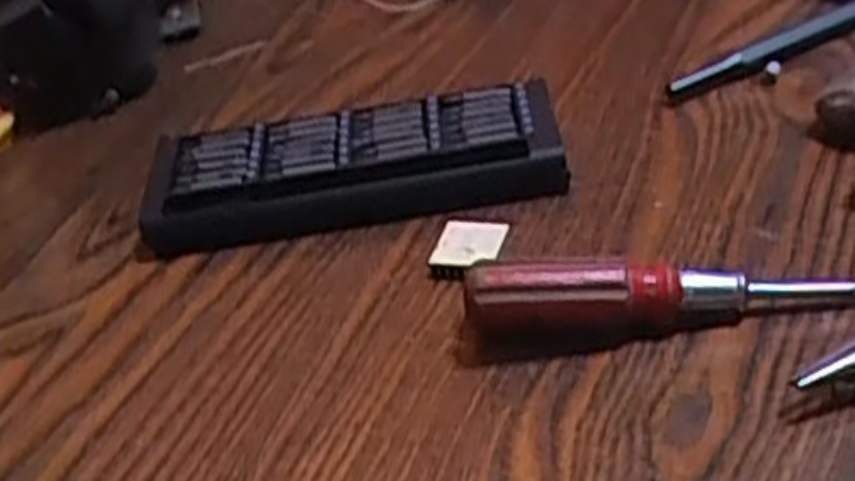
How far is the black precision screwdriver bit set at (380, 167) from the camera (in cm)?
42.7
